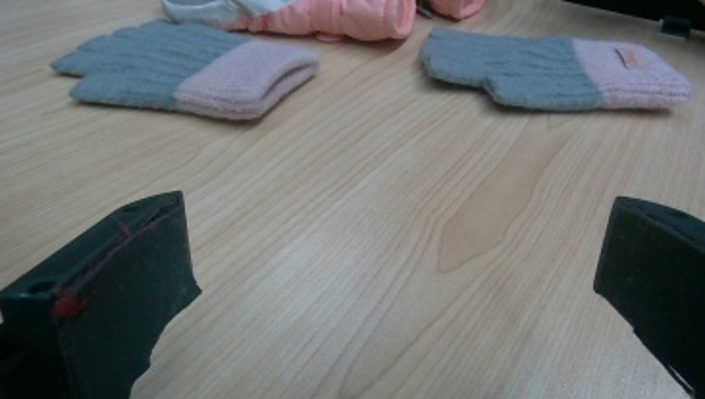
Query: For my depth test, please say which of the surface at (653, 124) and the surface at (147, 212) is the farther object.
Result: The surface at (653, 124).
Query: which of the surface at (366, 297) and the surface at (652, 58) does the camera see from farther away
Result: The surface at (652, 58).
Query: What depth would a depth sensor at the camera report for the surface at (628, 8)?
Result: 0.415 meters.
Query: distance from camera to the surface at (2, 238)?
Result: 0.163 meters.
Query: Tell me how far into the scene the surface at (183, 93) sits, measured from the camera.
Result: 0.228 meters.
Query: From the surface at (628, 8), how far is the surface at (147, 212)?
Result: 0.503 meters.
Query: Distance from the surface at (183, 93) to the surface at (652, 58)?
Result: 0.293 meters.
